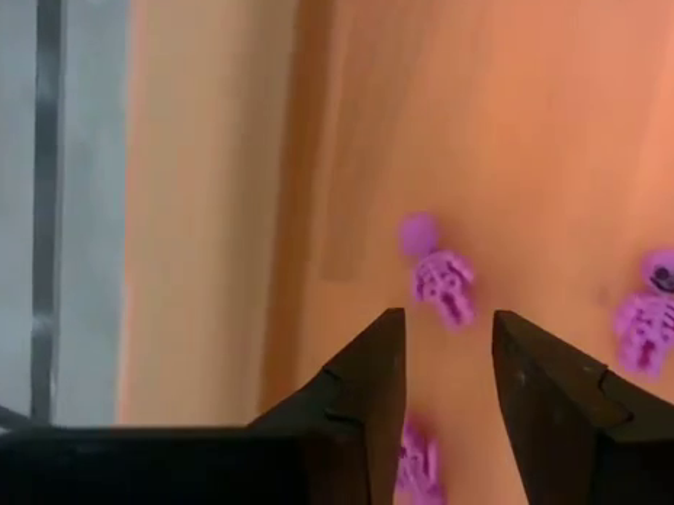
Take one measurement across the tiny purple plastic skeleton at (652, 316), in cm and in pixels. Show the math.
Physical span: about 3.3 cm
Edges: (650, 375), (656, 251)
Span in the image = sqrt((656 - 650)^2 + (375 - 251)^2) = 124 px
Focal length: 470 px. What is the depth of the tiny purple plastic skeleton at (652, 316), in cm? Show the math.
Distance from the camera = focal length * physical span / span in the image = 470 * 3.3 / 124 = 12.5 cm
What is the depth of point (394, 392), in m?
0.077
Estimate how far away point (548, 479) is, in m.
0.075
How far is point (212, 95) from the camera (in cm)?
12.0
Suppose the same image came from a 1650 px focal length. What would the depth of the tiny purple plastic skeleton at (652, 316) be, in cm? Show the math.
Distance from the camera = focal length * physical span / span in the image = 1650 * 3.3 / 124 = 43.9 cm
